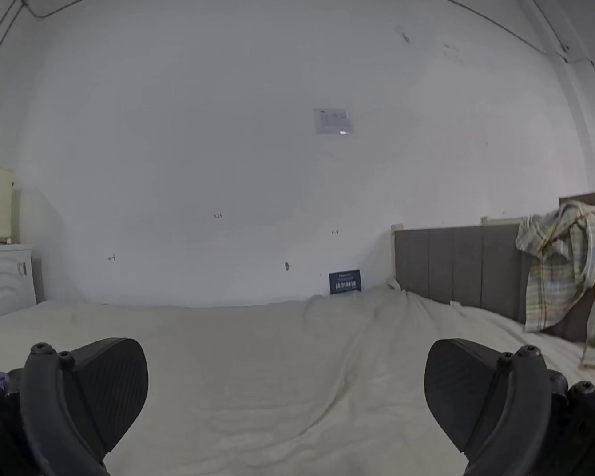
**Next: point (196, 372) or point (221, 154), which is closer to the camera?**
point (196, 372)

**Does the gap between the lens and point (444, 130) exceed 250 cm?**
nope

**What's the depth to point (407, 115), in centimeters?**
143 cm

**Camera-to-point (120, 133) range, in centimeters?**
117 cm

